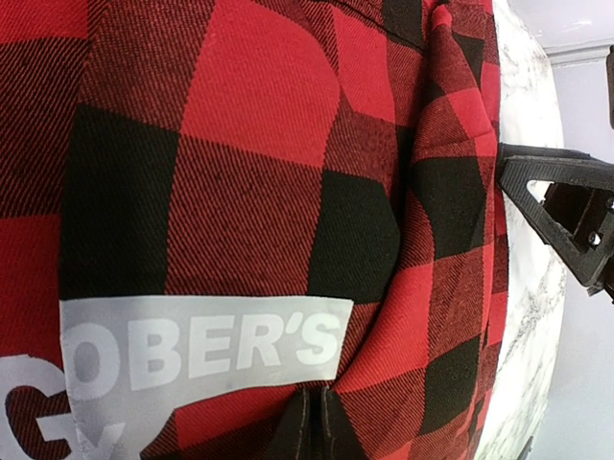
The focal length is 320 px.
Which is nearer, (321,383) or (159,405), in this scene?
(159,405)

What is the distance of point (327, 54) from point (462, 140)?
6.9 centimetres

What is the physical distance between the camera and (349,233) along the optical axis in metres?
0.091

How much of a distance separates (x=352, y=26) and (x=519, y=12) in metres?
0.400

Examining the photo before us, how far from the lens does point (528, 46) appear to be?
0.996 ft

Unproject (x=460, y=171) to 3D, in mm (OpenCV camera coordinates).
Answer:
(60, -26, 120)

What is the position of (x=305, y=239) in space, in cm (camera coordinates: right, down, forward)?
(-0.2, 0.1, 8.4)

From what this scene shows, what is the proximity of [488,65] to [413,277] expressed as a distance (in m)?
0.156

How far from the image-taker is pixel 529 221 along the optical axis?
5.70 inches

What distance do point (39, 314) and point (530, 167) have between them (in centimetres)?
19.2

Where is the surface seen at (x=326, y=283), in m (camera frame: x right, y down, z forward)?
(0.004, 0.013, 0.090)

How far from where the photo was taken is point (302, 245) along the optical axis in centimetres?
8.4

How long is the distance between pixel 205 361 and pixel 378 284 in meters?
0.056

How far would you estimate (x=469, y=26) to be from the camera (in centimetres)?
14.6

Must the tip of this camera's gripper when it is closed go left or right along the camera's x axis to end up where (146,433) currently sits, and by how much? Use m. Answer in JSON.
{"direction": "left", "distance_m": 0.038}

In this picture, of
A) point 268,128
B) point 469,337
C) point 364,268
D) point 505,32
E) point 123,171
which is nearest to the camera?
point 123,171

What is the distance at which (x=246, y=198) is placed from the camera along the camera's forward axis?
7.3cm

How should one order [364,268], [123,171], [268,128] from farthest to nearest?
1. [364,268]
2. [268,128]
3. [123,171]

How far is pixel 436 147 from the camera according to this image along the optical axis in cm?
12.1

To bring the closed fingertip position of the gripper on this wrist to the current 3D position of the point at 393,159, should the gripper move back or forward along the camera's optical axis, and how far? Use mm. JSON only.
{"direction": "forward", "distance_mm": 30}

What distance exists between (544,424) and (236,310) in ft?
2.727

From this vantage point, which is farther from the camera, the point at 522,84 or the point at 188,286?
the point at 522,84

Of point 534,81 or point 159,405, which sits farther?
point 534,81

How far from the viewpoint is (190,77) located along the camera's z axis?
5.8 cm

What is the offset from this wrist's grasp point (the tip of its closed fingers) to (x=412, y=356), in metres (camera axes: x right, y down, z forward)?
(0.033, -0.012, 0.010)

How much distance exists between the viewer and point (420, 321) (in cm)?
10.3

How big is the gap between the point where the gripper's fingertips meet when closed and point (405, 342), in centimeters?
3.5
